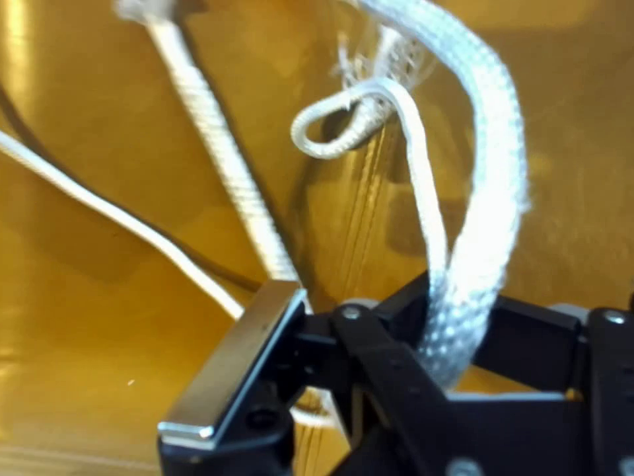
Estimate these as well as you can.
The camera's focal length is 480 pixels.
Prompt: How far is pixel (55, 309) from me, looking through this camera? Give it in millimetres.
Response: The estimated depth of pixel (55, 309) from the camera is 294 mm.

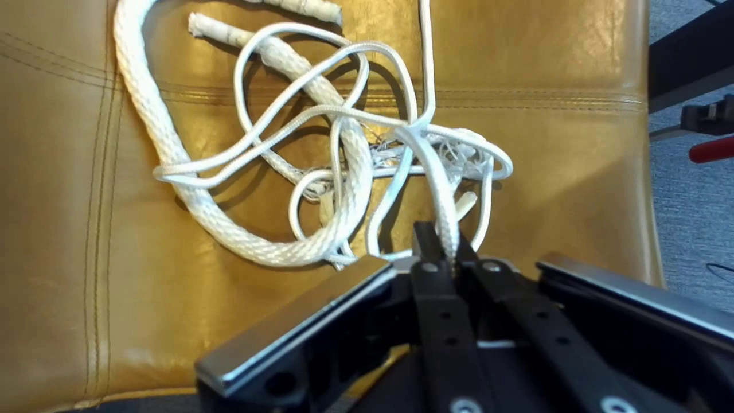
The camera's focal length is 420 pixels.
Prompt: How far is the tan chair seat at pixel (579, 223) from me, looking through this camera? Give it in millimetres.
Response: The estimated depth of the tan chair seat at pixel (579, 223) from the camera is 316 mm.

